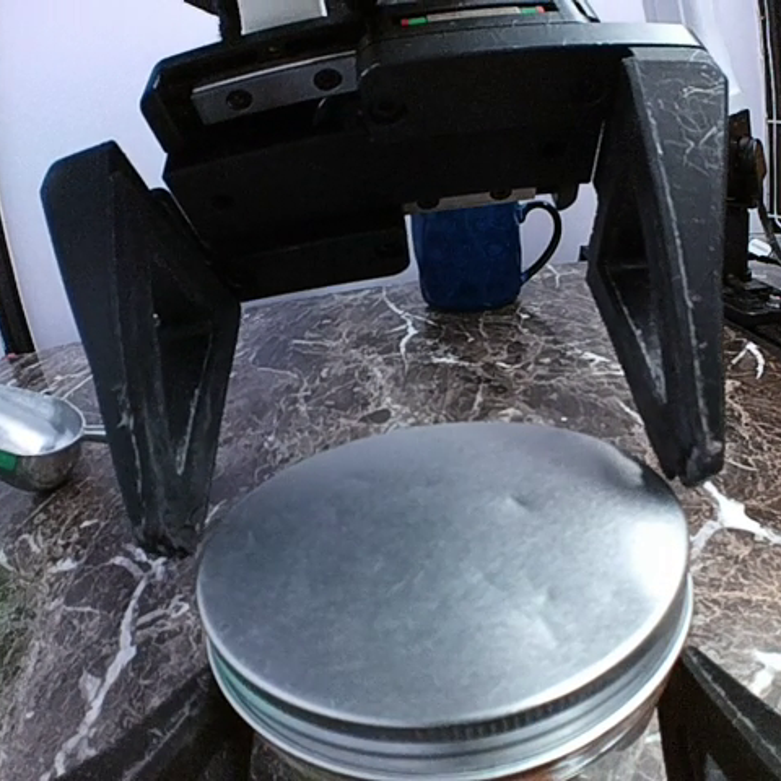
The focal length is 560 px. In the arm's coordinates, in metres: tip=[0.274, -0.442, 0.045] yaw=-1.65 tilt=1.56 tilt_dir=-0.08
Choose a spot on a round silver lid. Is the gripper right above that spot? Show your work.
Round silver lid: pixel (433, 589)
Going straight down, the gripper lands at: (458, 687)
Gap right in the image ≈ -0.001 m
Gap up in the image ≈ -0.005 m (as if seen from straight overhead; perspective puts the point's pixel above the landing spot)
Image right, in the arm's axes = (cos(yaw), sin(yaw)) = (cos(-1.65), sin(-1.65)) = (-0.079, -0.997)
Image up, in the arm's axes = (-sin(yaw), cos(yaw)) = (0.997, -0.079)
Move = gap right * image right + gap up * image up = -0.001 * (-0.079, -0.997) + (-0.005) * (0.997, -0.079) = (-0.005, 0.001) m
New position = tip + move = (0.274, -0.442) + (-0.005, 0.001) = (0.269, -0.441) m
Distance to move = sqrt((-0.005)^2 + 0.001^2) = 0.005 m
Lined up (within 0.02 m)? 0.005 < 0.02, so yes
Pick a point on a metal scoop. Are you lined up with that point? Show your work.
Metal scoop: pixel (21, 435)
Going straight down, the gripper lands at: (458, 687)
Gap right in the image ≈ -0.230 m
Gap up in the image ≈ 0.146 m
Image right, in the arm's axes = (cos(yaw), sin(yaw)) = (cos(-1.65), sin(-1.65)) = (-0.079, -0.997)
Image up, in the arm's axes = (-sin(yaw), cos(yaw)) = (0.997, -0.079)
Move = gap right * image right + gap up * image up = -0.230 * (-0.079, -0.997) + 0.146 * (0.997, -0.079) = (0.164, 0.218) m
New position = tip + move = (0.274, -0.442) + (0.164, 0.218) = (0.438, -0.224) m
Distance to move = sqrt(0.164^2 + 0.218^2) = 0.273 m
Lined up (within 0.02 m)? 0.273 >= 0.02, so no
